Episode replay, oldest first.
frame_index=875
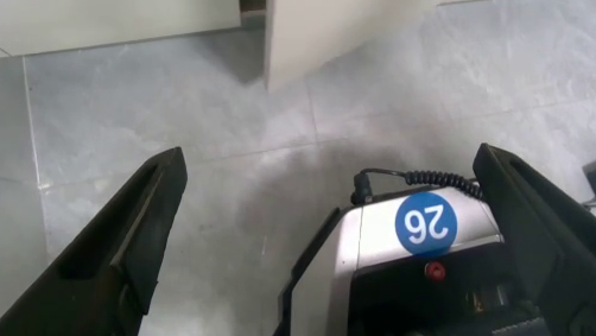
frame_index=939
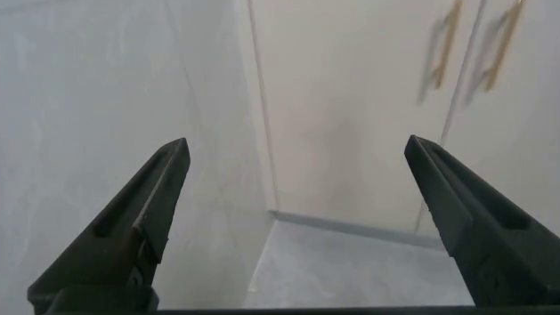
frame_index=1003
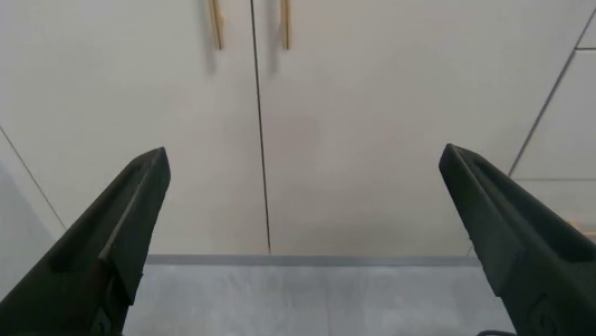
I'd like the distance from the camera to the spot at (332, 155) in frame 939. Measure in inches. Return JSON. {"value_in": 29.6}
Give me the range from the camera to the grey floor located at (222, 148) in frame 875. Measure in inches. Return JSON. {"value_in": 31.9}
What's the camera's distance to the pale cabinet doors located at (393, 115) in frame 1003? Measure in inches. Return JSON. {"value_in": 21.3}
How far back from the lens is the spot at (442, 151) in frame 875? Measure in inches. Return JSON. {"value_in": 33.9}
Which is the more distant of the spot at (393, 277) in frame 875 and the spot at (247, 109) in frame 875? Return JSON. {"value": "spot at (247, 109) in frame 875"}
